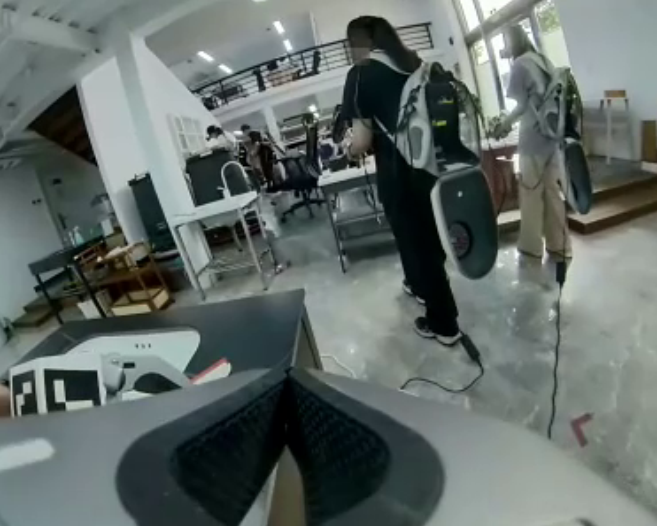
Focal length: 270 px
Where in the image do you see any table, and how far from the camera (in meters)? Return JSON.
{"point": [247, 323], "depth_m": 0.52}
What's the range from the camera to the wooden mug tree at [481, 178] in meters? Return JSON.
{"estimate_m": null}
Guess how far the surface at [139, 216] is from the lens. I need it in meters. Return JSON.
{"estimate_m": 2.71}
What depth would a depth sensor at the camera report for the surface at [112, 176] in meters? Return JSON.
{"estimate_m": 2.36}
